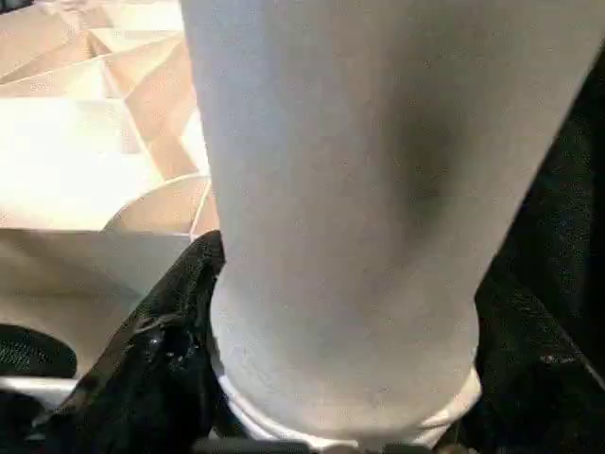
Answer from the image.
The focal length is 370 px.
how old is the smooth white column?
can't tell from the photo
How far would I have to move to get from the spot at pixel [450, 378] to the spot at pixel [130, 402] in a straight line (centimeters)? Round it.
6cm
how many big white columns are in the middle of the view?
just one
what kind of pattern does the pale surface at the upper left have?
it has thin raised walls that split it into angular, uneven sections.
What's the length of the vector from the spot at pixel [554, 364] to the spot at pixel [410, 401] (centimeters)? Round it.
3cm
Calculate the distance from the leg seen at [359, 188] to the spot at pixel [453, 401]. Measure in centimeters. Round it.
6cm
